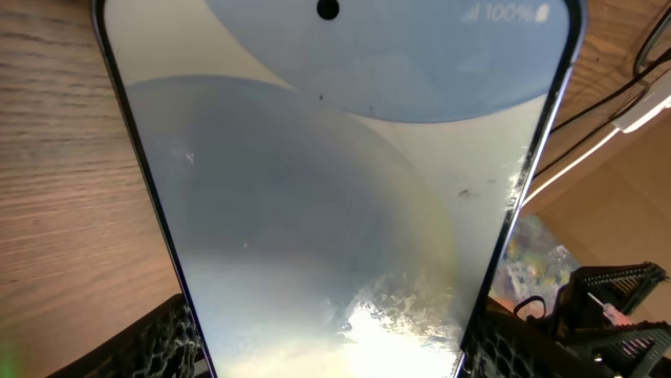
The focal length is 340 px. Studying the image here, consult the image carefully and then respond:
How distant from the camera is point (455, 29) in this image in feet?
0.169

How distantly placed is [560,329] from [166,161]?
440 millimetres

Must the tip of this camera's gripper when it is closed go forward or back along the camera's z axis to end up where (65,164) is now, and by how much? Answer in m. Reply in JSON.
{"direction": "forward", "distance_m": 0.018}

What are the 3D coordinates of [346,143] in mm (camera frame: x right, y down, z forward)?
(2, -9, 63)

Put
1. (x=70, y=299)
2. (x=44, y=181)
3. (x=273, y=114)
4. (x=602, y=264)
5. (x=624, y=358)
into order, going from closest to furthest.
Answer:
(x=273, y=114), (x=44, y=181), (x=70, y=299), (x=624, y=358), (x=602, y=264)

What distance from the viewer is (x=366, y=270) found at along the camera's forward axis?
0.252ft

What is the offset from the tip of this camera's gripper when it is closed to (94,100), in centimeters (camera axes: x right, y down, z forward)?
(-7.1, -6.0, 0.6)

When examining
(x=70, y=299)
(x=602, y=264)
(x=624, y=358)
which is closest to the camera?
(x=70, y=299)

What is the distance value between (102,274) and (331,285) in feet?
0.506

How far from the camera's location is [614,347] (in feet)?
1.037

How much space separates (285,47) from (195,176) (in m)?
0.031

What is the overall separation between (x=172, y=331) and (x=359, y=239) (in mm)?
49

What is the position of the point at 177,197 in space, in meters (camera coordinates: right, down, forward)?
(-0.032, 0.002, 0.069)

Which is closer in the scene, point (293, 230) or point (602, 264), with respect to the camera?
point (293, 230)

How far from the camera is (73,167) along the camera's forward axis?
4.57 inches

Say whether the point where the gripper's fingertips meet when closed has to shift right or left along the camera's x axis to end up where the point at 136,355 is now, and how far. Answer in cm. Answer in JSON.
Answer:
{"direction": "left", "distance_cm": 3.8}

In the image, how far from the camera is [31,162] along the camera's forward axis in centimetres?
10.7

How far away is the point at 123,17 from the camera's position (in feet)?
0.173

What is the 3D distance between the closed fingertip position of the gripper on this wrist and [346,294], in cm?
1.7

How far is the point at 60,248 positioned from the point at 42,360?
135mm

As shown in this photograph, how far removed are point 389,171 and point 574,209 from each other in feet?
3.346

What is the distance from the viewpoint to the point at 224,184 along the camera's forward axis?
0.067 m

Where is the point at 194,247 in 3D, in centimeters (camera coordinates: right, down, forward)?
(-3.1, 1.3, 7.5)

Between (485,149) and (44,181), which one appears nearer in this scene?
(485,149)

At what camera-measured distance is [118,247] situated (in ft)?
0.534

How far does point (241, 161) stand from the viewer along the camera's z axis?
0.065 meters

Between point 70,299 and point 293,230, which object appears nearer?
point 293,230
